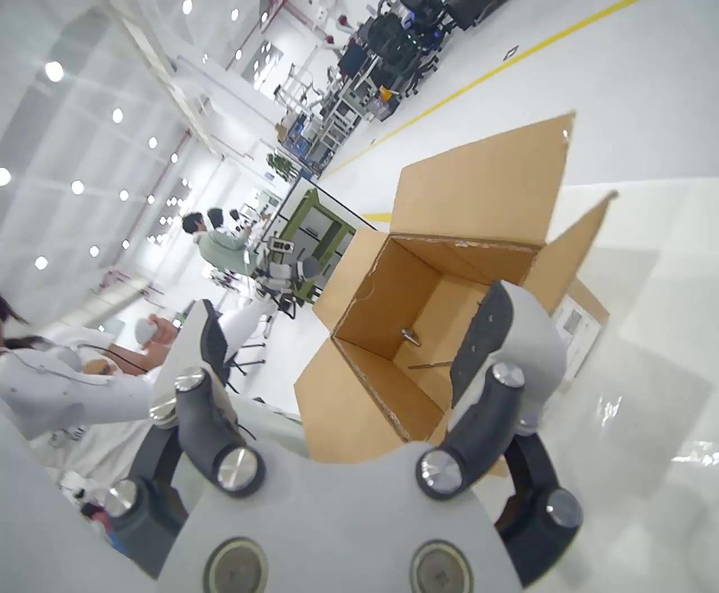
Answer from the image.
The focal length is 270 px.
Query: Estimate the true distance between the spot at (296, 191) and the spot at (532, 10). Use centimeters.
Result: 249.9
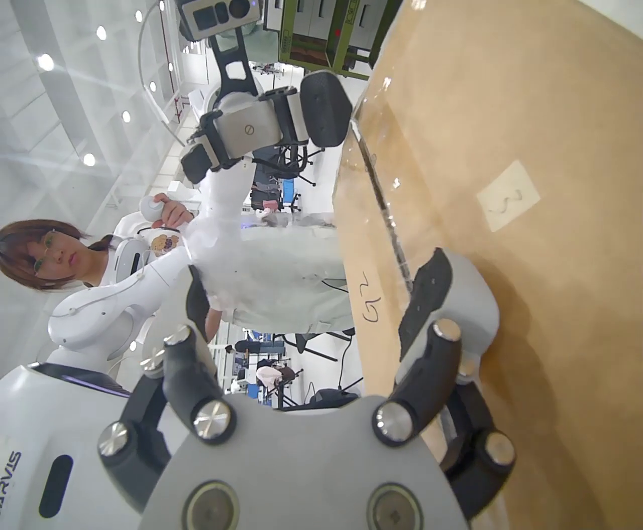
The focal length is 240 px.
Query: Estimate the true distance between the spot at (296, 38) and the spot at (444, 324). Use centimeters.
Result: 188.6
